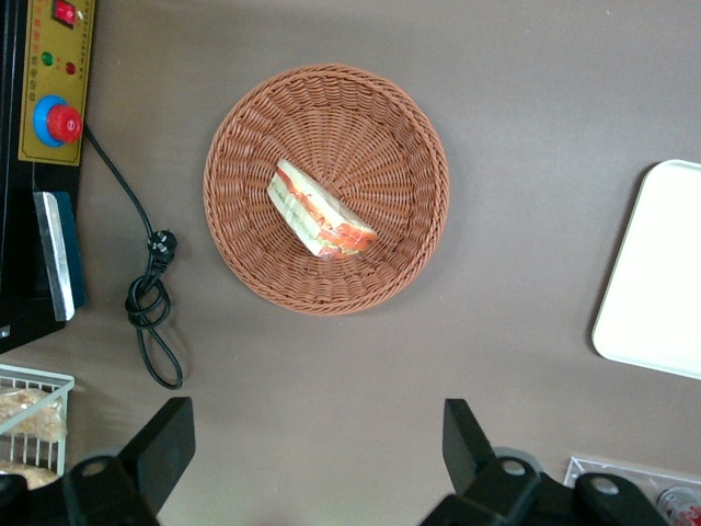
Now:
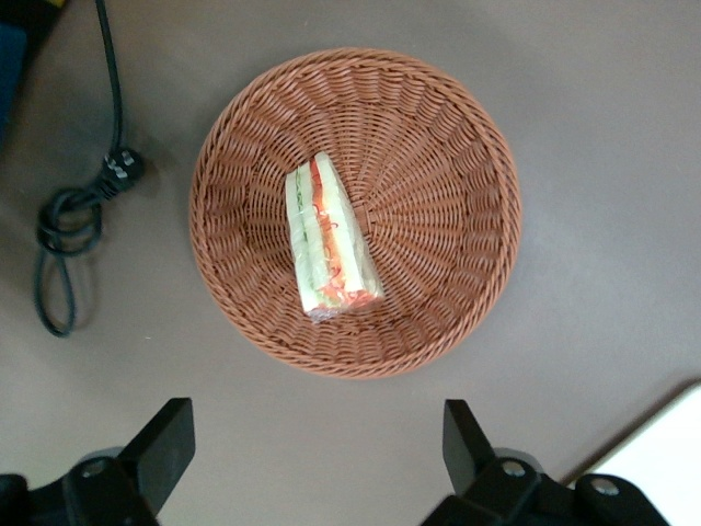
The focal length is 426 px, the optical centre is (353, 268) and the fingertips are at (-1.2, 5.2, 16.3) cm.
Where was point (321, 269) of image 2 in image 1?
[312, 224]
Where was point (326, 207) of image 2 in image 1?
[298, 188]
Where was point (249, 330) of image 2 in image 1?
[296, 304]
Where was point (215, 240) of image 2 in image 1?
[243, 256]
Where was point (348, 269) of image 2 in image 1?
[329, 214]
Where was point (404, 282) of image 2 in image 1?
[384, 216]
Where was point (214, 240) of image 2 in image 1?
[242, 257]
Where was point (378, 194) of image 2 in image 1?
[332, 166]
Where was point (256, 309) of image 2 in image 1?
[295, 290]
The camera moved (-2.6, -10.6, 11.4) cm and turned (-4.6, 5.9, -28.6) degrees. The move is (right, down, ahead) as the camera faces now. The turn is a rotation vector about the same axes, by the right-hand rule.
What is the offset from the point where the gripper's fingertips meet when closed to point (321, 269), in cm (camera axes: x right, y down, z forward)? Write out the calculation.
Match in image 1: (312, 224)
Lens distortion: small
Corrected for the turn = (312, 224) rotated by (4.6, -5.9, 28.6) degrees = (304, 164)
Disparity in y = 164 - 269 = -105 px
Pixels from centre = 164 - 268 = -104 px
Depth = (focal length * move down - pixels from centre * move ahead) / disparity = (426 * (-10.6) - (-104) * 11.4) / (-105) = (-4515.6 - (-1185.6)) / (-105) = -3330 / (-105) = 31.7 cm
Right of the camera = (x - centre x) * depth / focal length = (321 - 353) * 31.7 / 426 = -2.4 cm
Down from the camera = (y - centre y) * depth / focal length = (269 - 268) * 31.7 / 426 = 0.1 cm
Offset = (right, down, depth) - fingertips = (-2.4, 0.1, 31.7) - (-1.2, 5.2, 16.3) = (-1.2, -5.1, 15.4) cm
Between the fingers? no
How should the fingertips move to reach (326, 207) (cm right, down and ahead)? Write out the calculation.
Match in image 1: (298, 188)
Lens distortion: small
Corrected for the turn = (298, 188) rotated by (4.6, -5.9, 28.6) degrees = (308, 124)
Disparity in y = 124 - 207 = -83 px
Pixels from centre = 124 - 268 = -144 px
Depth = (focal length * move down - pixels from centre * move ahead) / disparity = (426 * (-10.6) - (-144) * 11.4) / (-83) = (-4515.6 - (-1641.6)) / (-83) = -2874 / (-83) = 34.6 cm
Right of the camera = (x - centre x) * depth / focal length = (326 - 353) * 34.6 / 426 = -2.2 cm
Down from the camera = (y - centre y) * depth / focal length = (207 - 268) * 34.6 / 426 = -5.0 cm
Offset = (right, down, depth) - fingertips = (-2.2, -5.0, 34.6) - (-1.2, 5.2, 16.3) = (-1.0, -10.2, 18.3) cm
Between the fingers? no
